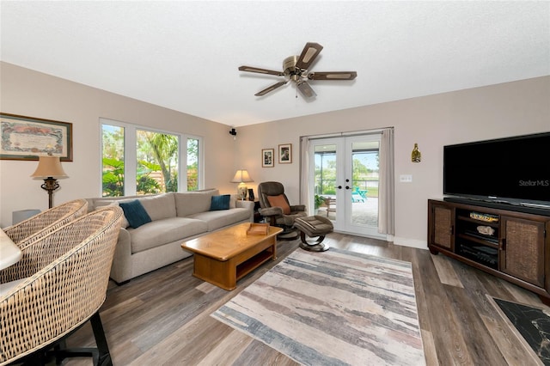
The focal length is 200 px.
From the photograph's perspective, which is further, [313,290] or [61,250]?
[313,290]

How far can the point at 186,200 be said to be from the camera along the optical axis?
3594 mm

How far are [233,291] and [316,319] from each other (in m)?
0.85

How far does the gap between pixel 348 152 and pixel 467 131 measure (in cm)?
170

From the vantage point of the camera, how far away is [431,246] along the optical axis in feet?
9.68

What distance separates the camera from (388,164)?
353cm

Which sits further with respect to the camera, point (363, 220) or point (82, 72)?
point (363, 220)

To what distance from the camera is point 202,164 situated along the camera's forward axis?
4496mm

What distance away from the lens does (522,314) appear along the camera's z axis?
1.70 meters

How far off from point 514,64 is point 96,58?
180 inches

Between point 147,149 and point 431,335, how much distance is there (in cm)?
440

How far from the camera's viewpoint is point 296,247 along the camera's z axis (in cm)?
321

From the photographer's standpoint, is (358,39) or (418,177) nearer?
(358,39)

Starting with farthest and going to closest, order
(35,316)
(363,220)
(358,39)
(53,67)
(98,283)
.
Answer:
(363,220), (53,67), (358,39), (98,283), (35,316)

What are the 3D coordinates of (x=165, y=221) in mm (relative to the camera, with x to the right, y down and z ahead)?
(-1597, 557, 2957)

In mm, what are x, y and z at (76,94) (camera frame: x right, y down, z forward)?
(-2658, -1182, 2723)

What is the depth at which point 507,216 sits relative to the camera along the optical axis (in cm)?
213

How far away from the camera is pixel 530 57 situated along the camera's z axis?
2.13 meters

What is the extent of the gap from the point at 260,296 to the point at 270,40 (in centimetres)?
240

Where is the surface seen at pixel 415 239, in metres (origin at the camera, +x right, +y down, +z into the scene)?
(2.30, 0.92, 3.33)

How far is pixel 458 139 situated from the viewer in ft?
9.79

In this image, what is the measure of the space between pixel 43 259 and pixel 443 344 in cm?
266

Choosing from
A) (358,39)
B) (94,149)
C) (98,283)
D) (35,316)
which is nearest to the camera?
(35,316)
